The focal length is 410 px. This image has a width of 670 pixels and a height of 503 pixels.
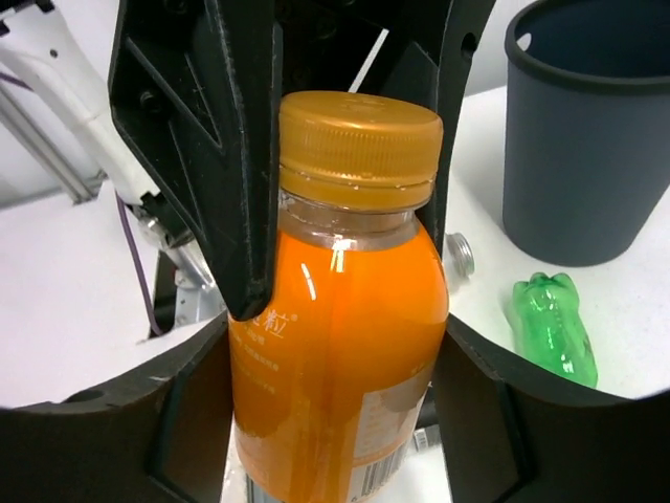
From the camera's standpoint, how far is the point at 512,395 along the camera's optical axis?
0.071 m

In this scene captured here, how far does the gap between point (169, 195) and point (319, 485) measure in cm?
9.4

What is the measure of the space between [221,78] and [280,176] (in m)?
0.026

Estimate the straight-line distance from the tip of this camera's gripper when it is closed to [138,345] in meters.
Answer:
0.481

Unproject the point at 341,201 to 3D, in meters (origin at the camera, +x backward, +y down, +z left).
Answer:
(-0.093, -0.012, 0.000)

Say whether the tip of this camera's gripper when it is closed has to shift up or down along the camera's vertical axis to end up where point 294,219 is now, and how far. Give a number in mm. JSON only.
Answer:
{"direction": "up", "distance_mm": 32}

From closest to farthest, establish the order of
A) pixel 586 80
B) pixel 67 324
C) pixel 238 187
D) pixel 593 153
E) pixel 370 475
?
pixel 238 187, pixel 370 475, pixel 586 80, pixel 593 153, pixel 67 324

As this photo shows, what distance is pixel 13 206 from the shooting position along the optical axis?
32.82 inches

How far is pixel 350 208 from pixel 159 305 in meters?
0.549

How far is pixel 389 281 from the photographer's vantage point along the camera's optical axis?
10.0 cm

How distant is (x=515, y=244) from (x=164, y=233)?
432 millimetres

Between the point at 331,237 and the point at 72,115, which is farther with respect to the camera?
the point at 72,115

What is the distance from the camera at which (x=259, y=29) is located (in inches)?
3.52

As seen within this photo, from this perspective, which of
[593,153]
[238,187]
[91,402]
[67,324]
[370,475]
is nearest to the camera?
[91,402]

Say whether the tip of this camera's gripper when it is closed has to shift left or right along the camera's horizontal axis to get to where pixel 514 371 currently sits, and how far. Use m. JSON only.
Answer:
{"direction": "right", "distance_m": 0.038}

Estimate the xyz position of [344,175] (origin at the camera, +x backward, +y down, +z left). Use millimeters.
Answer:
(-91, -17, -1)

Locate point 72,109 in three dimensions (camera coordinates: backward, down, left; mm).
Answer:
(-391, -139, 257)

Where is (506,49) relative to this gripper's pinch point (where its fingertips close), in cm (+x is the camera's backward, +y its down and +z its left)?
(-21.8, -20.7, -15.1)

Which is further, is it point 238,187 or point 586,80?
point 586,80

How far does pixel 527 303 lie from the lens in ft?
1.375

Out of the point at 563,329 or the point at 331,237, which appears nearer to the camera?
the point at 331,237

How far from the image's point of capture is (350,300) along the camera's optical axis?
0.318ft

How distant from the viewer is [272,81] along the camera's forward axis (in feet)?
0.301

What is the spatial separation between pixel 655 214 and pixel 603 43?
0.739ft

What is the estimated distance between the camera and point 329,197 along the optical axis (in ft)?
0.306

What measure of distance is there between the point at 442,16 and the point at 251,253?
94mm

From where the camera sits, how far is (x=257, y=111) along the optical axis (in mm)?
91
